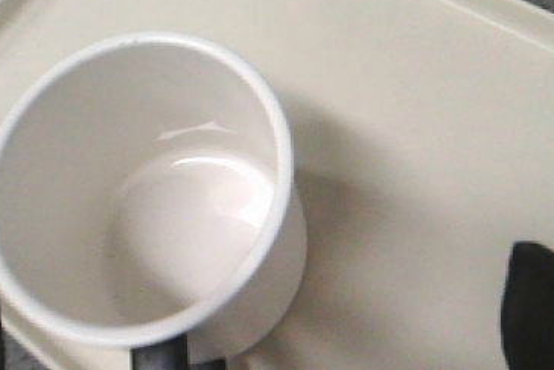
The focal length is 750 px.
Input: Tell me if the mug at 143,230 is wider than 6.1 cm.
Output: Yep.
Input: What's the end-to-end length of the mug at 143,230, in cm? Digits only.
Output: 11.7
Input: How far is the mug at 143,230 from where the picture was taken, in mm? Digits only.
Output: 305
